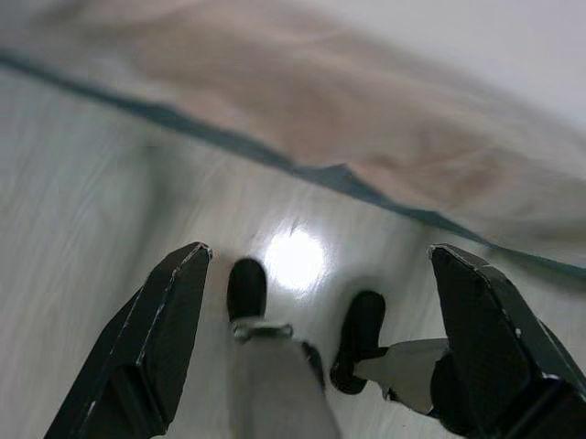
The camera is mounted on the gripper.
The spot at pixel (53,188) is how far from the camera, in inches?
Around 26.3 in.
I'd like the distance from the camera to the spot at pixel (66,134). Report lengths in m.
About 0.675 m from the camera.
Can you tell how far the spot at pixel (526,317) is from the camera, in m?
Roughly 0.076 m.
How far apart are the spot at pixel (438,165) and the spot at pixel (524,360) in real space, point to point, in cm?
They're about 31.1 cm apart.
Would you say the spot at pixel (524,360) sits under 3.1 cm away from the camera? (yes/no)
No.
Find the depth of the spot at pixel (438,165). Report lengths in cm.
Somewhere near 35.5 cm.
